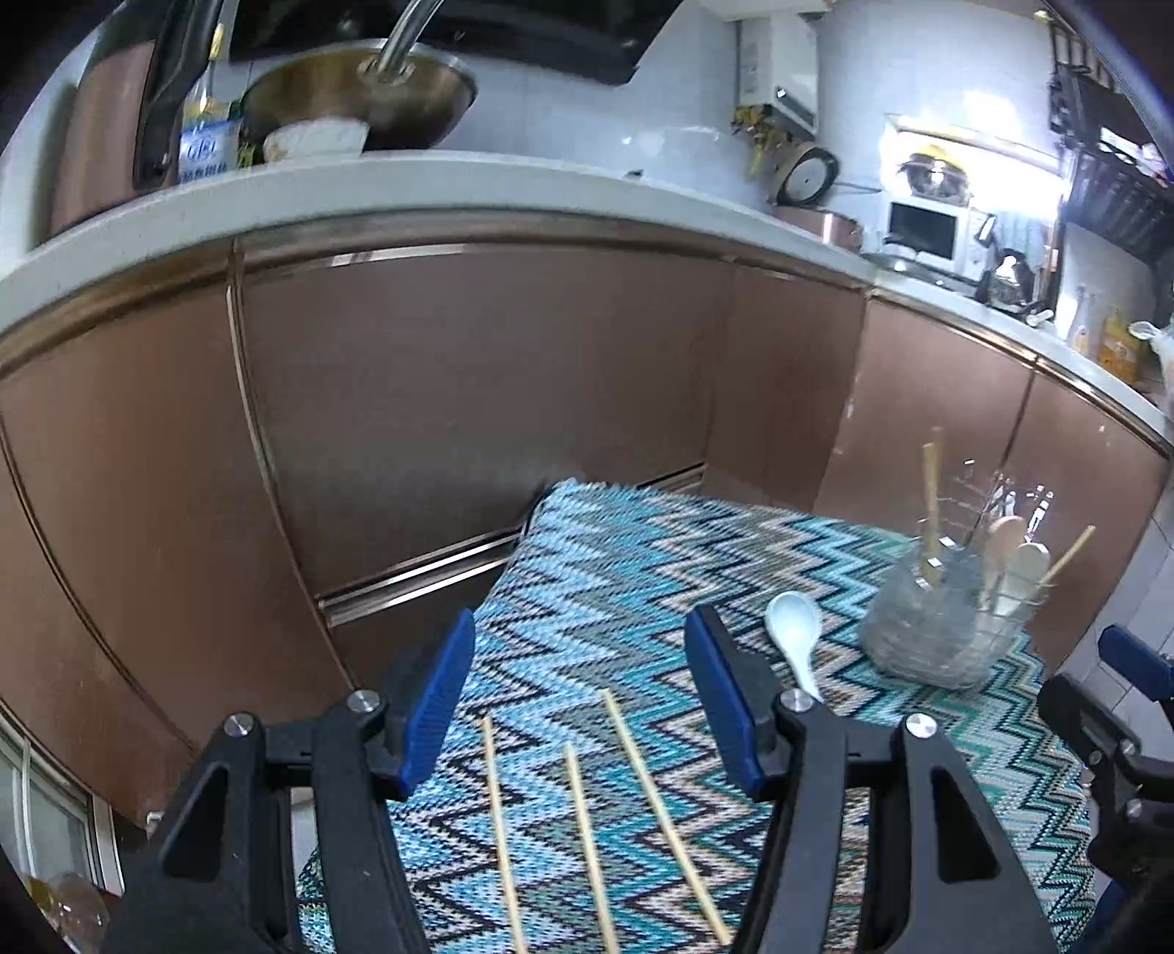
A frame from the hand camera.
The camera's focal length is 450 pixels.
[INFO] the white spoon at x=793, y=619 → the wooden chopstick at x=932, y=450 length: 174 millimeters
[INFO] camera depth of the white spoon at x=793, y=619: 330 millimeters
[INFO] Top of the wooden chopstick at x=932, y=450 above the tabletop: 176 millimeters
